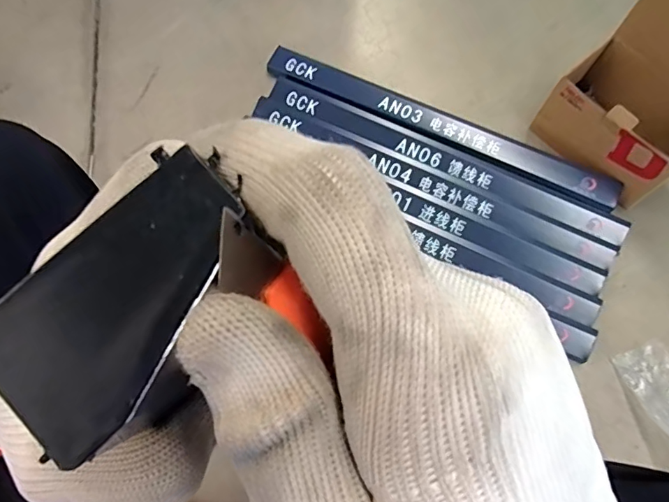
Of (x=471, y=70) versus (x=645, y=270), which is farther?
(x=471, y=70)

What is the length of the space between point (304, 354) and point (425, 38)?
1270 millimetres

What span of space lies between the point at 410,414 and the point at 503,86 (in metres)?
1.207

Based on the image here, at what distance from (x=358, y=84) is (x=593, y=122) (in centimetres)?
49.8

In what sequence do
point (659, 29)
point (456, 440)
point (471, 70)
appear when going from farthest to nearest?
point (471, 70)
point (659, 29)
point (456, 440)

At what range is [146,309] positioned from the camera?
96mm

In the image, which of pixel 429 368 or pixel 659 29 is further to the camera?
pixel 659 29

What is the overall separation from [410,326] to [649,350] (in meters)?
0.990

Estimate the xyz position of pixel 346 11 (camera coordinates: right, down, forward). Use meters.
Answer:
(0.032, -0.625, 1.243)

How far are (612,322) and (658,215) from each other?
0.892ft

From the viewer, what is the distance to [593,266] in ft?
3.090

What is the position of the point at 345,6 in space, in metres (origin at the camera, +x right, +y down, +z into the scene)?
(0.028, -0.641, 1.248)

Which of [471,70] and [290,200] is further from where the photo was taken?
[471,70]

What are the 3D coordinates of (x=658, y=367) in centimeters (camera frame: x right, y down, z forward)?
(58.7, 21.1, 86.2)

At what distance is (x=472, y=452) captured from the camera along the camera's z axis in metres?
0.088

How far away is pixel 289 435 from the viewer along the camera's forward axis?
3.70 inches

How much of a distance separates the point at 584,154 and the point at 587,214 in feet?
0.423

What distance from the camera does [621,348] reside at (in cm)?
91.5

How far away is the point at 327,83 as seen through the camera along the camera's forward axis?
109.6 centimetres

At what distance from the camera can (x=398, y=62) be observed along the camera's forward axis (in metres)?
1.183

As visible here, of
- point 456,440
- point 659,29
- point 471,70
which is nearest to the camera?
point 456,440

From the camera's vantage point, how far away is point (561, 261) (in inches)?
37.43

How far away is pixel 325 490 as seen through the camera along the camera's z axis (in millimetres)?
93
